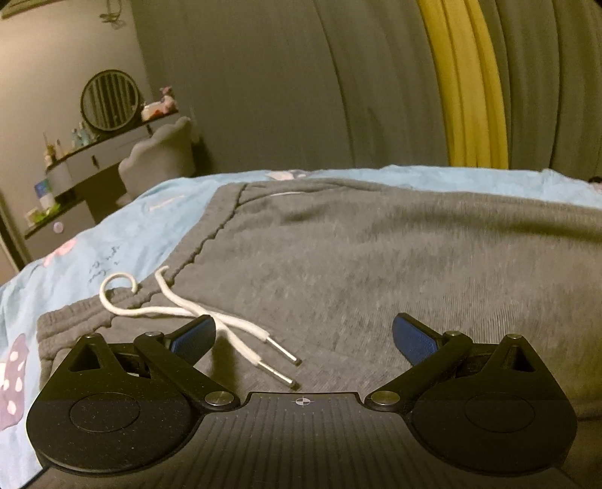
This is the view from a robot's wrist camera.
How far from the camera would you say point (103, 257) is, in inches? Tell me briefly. The distance from the camera to point (103, 257) is 14.1 in.
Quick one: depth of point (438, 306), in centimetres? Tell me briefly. Relative to the camera, point (438, 306) sits at a depth of 14.7 cm.
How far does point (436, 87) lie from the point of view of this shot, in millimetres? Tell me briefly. The depth of point (436, 87) is 834 mm.
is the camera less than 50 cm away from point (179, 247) yep
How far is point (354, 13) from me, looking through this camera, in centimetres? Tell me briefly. The depth of point (354, 13) is 80.0 cm.
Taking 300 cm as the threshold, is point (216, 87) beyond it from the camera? nope
